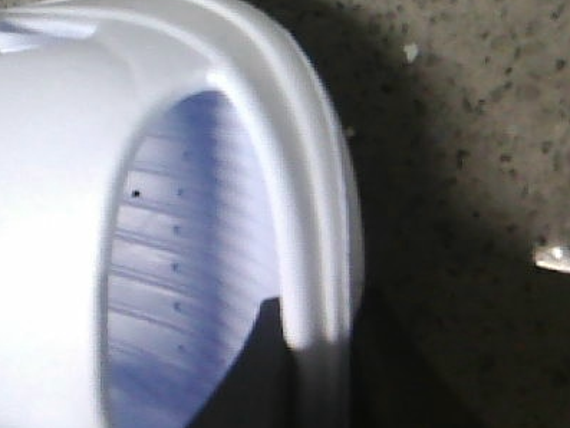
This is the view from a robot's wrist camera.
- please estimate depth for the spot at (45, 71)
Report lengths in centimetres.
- Approx. 12.7 cm
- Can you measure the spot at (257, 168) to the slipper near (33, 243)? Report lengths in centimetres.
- Approx. 3.9 cm
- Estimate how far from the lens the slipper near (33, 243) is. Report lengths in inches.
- Approx. 4.7 in
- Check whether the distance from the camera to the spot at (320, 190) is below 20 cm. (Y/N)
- Y
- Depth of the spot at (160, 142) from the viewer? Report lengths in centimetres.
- Approx. 13.6 cm
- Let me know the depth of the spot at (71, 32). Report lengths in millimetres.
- Approx. 134 mm
